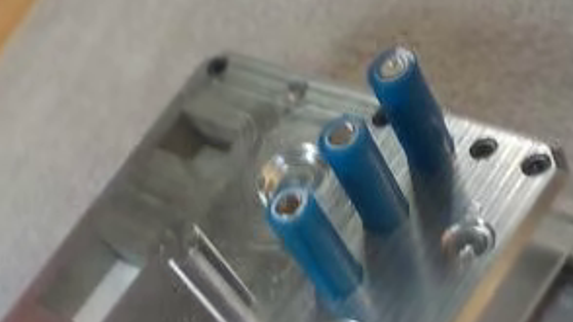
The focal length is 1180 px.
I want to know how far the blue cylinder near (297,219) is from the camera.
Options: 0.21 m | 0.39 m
0.39 m
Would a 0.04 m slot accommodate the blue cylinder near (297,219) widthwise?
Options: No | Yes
Yes
